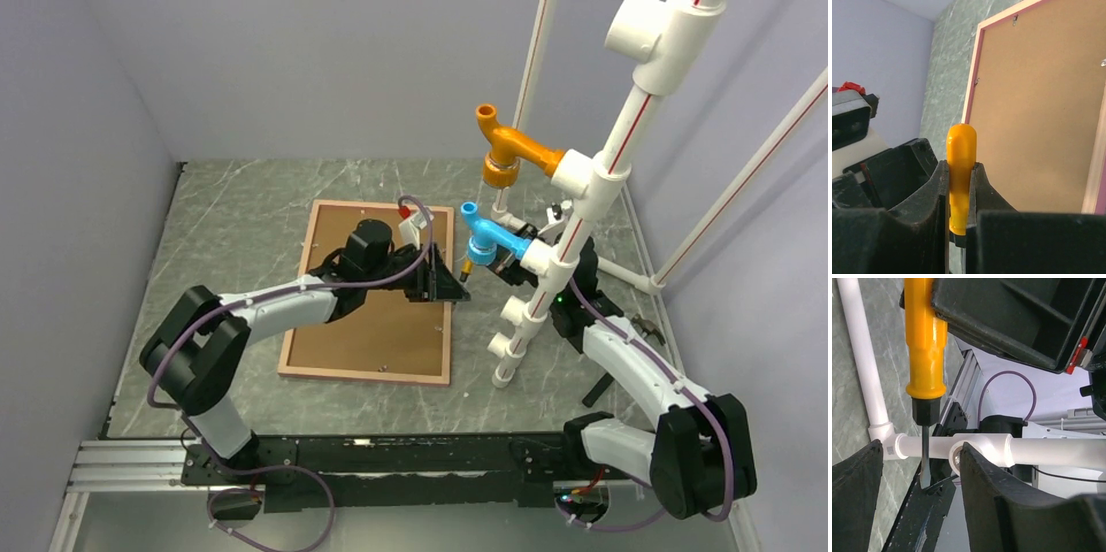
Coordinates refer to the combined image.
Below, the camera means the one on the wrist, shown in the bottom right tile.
Q1. How far does the camera sit from the orange-handled screwdriver at (925, 341)?
A1. 9.9 centimetres

Q2. Distance from camera to pixel (1078, 446): does it exceed 32 centimetres? Answer yes or no.
A2. No

Q3. What's the z-distance of pixel (970, 463) from the camera?
A3. 10.7 centimetres

